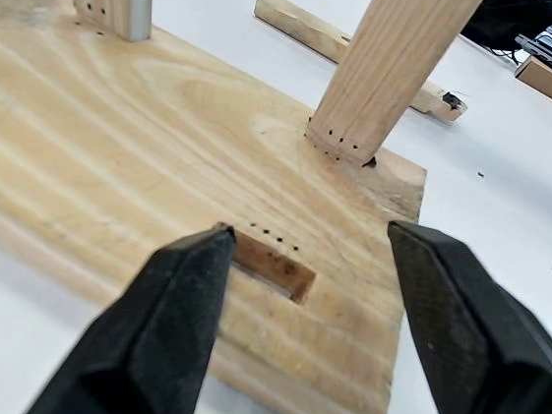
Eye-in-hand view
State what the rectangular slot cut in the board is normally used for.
Holding the end of another wooden piece
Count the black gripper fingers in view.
Two
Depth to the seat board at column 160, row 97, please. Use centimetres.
14.8 cm
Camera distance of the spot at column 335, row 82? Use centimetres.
16.6 cm
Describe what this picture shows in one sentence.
Two black gripper fingers reach over a light wooden board with a rectangular slot and upright wooden posts, resting on a white surface.
